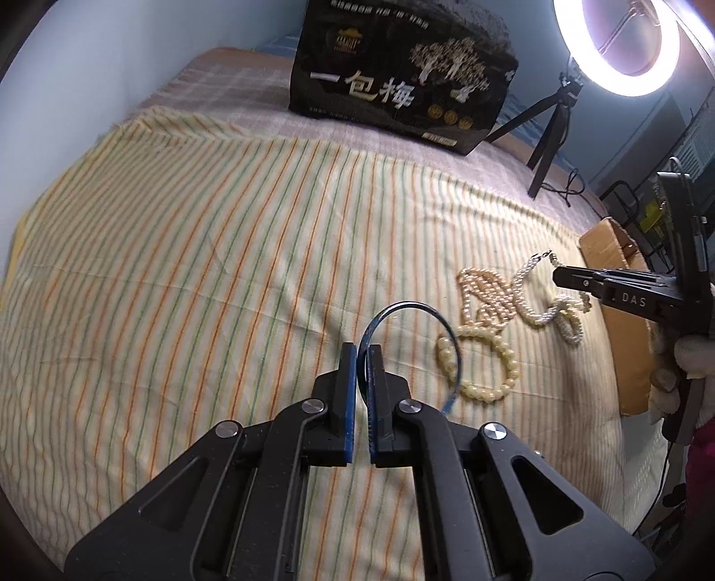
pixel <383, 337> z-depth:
15.7 centimetres.
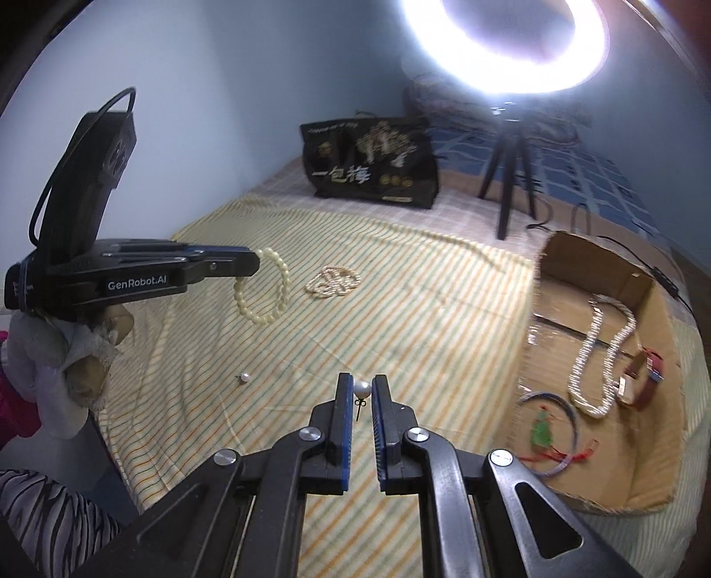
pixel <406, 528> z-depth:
14.3 centimetres.
